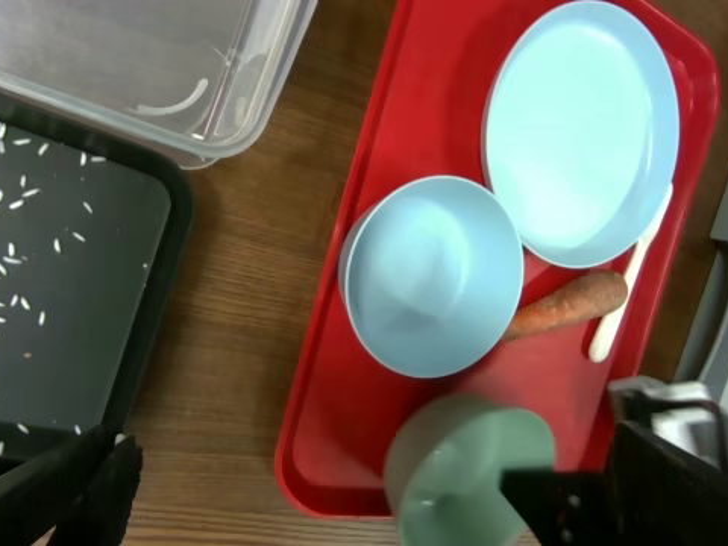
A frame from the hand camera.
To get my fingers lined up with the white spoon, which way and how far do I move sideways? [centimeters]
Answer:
19.0cm to the right
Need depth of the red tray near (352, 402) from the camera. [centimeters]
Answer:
around 33.1cm
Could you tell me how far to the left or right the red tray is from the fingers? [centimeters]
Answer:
1.3cm to the left
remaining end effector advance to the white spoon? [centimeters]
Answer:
around 26.9cm
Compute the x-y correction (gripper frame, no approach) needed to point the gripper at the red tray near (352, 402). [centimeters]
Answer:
1.3cm to the left and 15.1cm down
